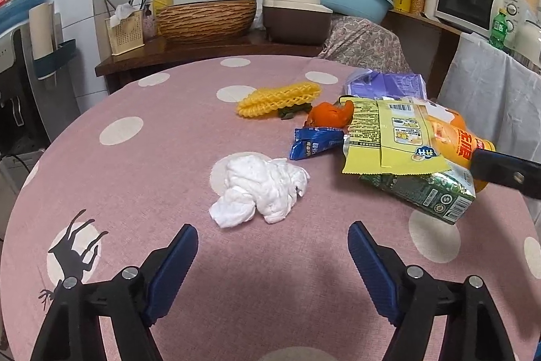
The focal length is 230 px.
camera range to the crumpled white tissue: 17.7cm
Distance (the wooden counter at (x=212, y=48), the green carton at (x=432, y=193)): 69.4cm
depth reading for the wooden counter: 64.9cm
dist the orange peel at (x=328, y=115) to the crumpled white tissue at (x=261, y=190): 10.9cm
